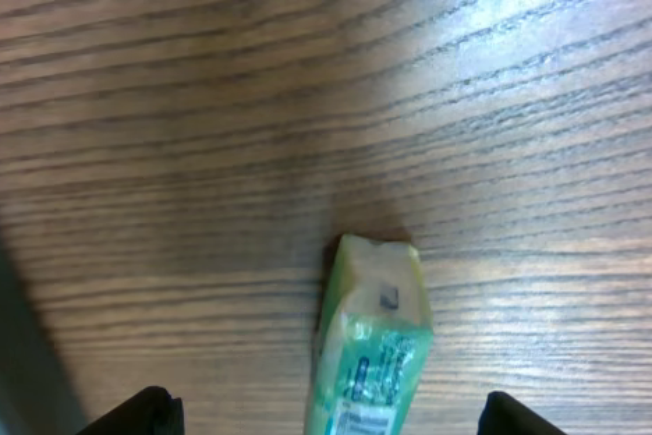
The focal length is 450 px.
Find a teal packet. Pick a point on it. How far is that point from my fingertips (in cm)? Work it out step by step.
Where the fingertips would meet: at (318, 412), depth ~ 9.5 cm
Teal packet: at (375, 325), depth ~ 11.3 cm
Forward = object depth - fingertip depth = 11.3 - 9.5 = 1.8 cm
Right of the fingertips ~ 1.4 cm
Down from the fingertips ~ -1.5 cm
Straight-line distance = sqrt(forward**2 + right**2 + down**2) = sqrt(1.8**2 + 1.4**2 + (-1.5)**2) = 2.7 cm
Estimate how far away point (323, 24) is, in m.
0.130
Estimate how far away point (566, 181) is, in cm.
14.1
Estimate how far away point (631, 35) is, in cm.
12.1
